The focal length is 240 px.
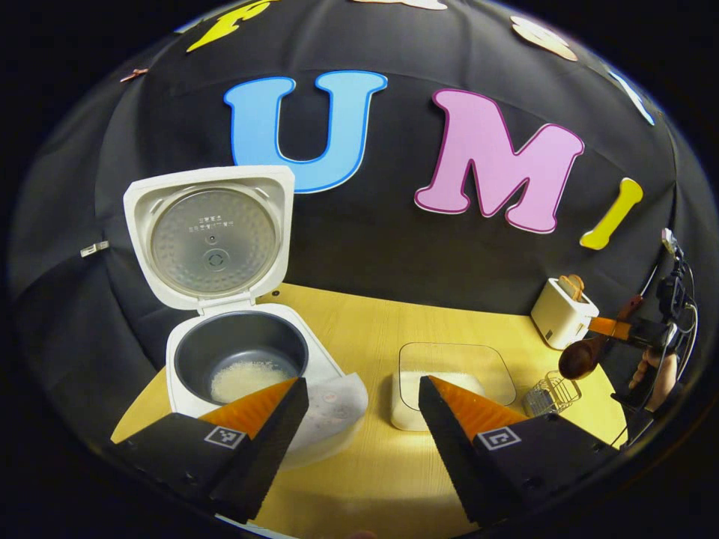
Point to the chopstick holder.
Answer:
[551, 394]

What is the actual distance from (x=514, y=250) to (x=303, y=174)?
0.530 m

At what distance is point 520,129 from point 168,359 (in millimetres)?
743

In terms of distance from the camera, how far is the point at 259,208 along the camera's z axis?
12.50 inches

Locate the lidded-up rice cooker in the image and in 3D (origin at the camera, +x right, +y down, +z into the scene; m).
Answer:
(238, 359), at (-0.230, 0.192, 0.384)

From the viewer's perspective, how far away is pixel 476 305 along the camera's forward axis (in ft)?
2.168

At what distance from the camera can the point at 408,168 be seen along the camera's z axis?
1.393ft

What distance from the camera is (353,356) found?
0.508m

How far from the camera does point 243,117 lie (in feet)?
1.190

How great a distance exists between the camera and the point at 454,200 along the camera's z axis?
45.1cm

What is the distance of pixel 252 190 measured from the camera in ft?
0.959

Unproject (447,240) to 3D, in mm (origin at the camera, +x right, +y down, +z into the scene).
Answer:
(204, -77, 529)

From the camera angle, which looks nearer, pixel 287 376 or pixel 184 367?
pixel 184 367

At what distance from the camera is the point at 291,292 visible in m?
0.731

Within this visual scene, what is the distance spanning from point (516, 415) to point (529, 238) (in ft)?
1.805

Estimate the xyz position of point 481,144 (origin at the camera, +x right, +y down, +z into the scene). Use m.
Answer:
(0.229, -0.272, 0.353)

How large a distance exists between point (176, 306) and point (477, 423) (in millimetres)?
426

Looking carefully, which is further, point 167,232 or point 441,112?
point 441,112

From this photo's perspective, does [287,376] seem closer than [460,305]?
Yes
